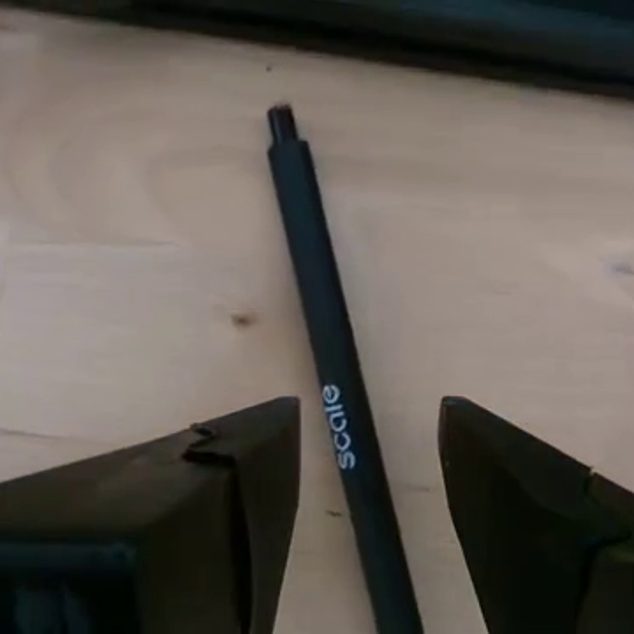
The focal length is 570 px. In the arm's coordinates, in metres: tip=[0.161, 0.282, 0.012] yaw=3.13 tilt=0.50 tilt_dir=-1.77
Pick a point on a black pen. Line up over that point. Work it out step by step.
Black pen: pixel (312, 302)
Going straight down, the gripper lands at: (339, 420)
Gap right in the image ≈ -0.006 m
Gap up in the image ≈ 0.026 m
Image right, in the arm's axes = (cos(yaw), sin(yaw)) = (cos(3.13), sin(3.13)) = (-1.000, 0.012)
Image up, in the arm's axes = (-sin(yaw), cos(yaw)) = (-0.012, -1.000)
Move = gap right × image right + gap up × image up = -0.006 × (-1.000, 0.012) + 0.026 × (-0.012, -1.000) = (0.006, -0.026) m
Goal = tip + move = (0.161, 0.282) + (0.006, -0.026) = (0.167, 0.256) m
Distance to move = √(0.006² + (-0.026)²) = 0.027 m
Lined up to begin with (within 0.02 m)? 0.027 ≥ 0.02, so no
